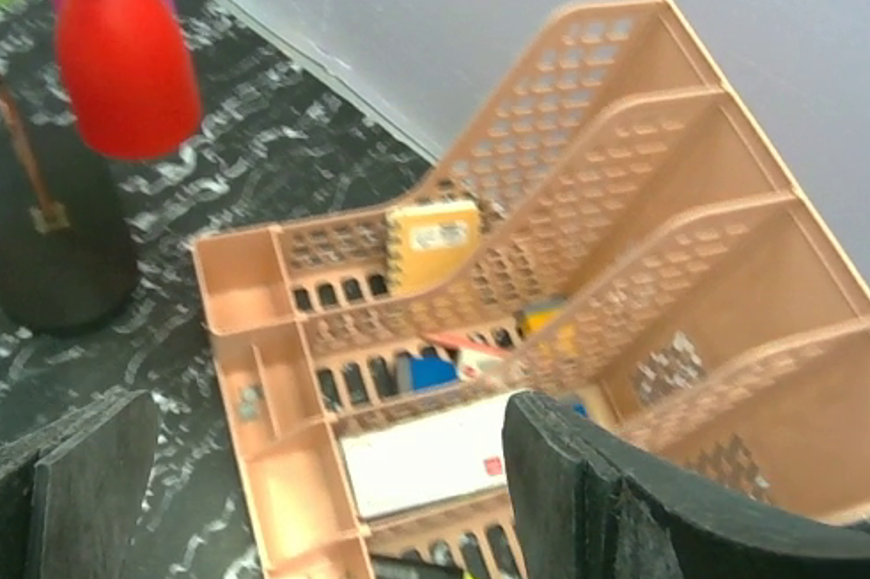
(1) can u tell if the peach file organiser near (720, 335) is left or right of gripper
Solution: Right
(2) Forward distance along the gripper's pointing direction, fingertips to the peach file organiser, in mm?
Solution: 200 millimeters
